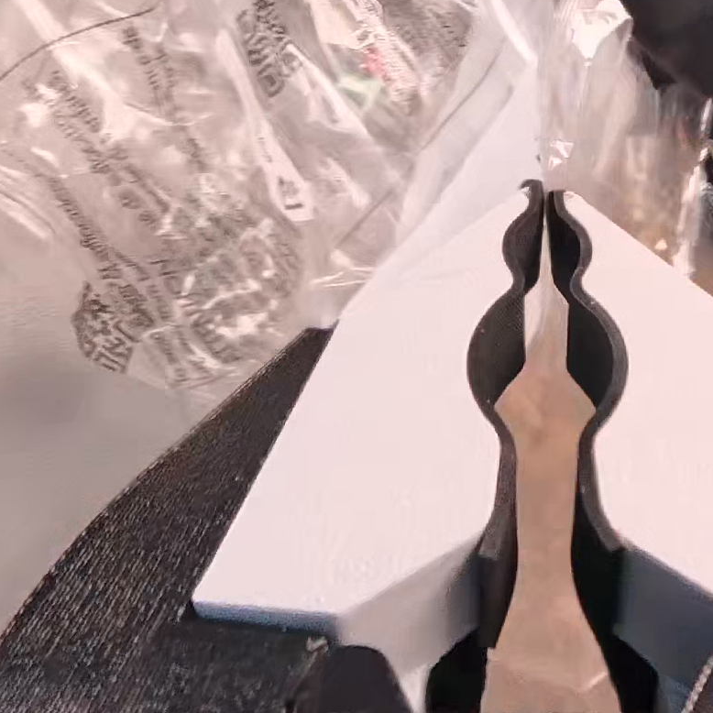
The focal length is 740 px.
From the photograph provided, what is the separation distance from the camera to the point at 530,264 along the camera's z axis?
11.7 cm

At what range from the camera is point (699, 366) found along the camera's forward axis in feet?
0.27

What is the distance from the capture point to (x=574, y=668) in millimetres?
189

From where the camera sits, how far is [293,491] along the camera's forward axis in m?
0.08

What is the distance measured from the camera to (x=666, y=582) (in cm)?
6.5

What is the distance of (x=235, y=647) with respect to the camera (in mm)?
70

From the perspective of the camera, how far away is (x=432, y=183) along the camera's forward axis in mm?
164

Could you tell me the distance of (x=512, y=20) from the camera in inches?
7.25

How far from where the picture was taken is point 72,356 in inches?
6.16
